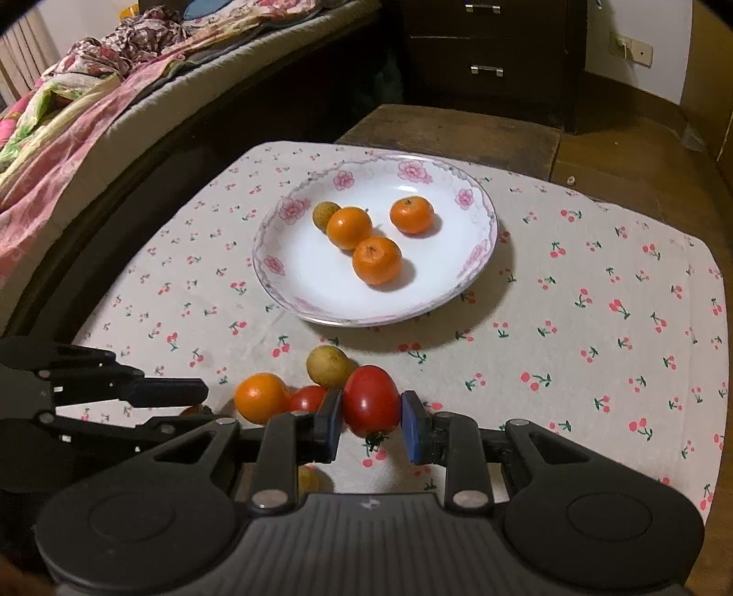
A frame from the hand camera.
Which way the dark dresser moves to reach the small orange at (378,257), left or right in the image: left.
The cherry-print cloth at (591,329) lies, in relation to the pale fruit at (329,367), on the right side of it in the image.
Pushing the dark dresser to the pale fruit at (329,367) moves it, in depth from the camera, closer
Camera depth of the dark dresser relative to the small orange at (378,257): farther.
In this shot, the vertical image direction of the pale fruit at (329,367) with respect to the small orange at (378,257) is down.
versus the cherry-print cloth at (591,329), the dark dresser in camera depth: farther
